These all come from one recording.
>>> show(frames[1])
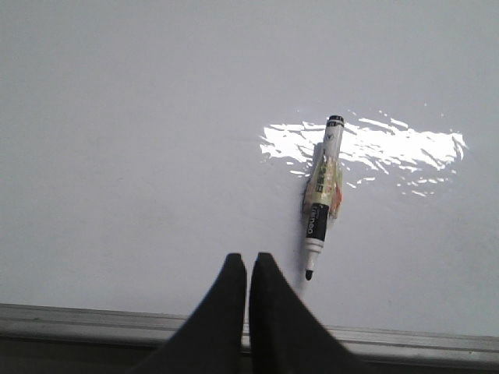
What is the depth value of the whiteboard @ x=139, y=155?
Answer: 33.0 cm
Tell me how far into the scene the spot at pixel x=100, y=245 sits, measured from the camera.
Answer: 29.8 cm
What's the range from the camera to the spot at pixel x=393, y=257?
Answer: 31.0 cm
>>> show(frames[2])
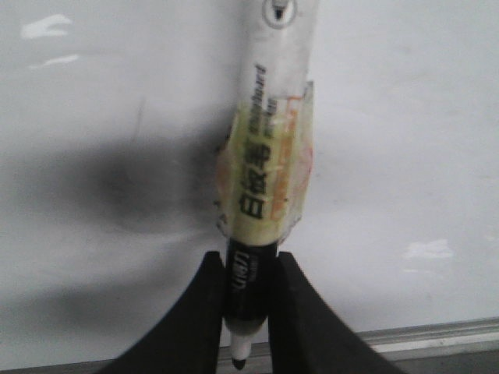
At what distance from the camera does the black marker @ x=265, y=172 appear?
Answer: 8.7 cm
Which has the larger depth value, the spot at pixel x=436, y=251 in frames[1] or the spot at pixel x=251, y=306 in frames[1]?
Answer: the spot at pixel x=436, y=251 in frames[1]
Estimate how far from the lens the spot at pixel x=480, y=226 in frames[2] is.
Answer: 15.0 cm
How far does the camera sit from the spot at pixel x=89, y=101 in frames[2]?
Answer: 12.1 cm
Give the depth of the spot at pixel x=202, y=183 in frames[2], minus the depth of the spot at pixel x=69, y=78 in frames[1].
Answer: -21.9 cm
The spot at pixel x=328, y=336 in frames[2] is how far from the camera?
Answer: 7.3 cm
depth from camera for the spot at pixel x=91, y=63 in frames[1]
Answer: 36.4 cm
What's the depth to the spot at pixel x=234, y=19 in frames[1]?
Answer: 39.7 cm
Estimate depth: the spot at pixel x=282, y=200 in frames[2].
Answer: 9.3 cm
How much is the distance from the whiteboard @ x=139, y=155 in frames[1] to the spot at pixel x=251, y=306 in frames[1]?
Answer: 25.2 cm
